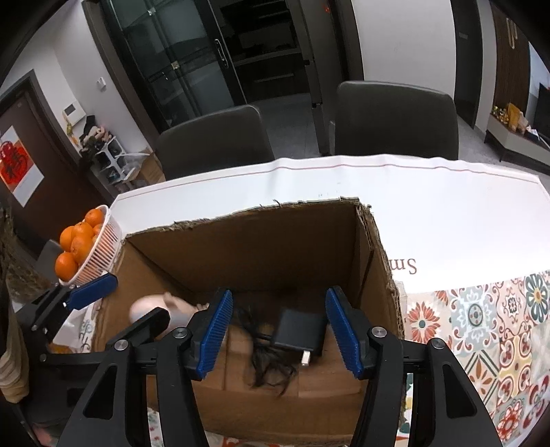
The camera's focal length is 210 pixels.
1. Guess how far the point at (x=321, y=100) is from the lens. Use inches.
46.8 inches
2. Can you tell how far the point at (x=155, y=196) is from the camera? Use inches.
20.0 inches
3. Is the point at (x=125, y=181) nearer than 30 inches to the camera or not? True or false?
false
4. Compare the depth of the point at (x=212, y=225) and the point at (x=258, y=359). Which is farther?
the point at (x=258, y=359)
5. Give the depth of the point at (x=325, y=398) relative to the camera. Use inches.
6.6 inches
6. how far between the point at (x=212, y=225) and the point at (x=155, y=196)
Use inches.
18.2 inches
7. Estimate the distance from the camera to the point at (x=154, y=331). Use inches.
4.3 inches
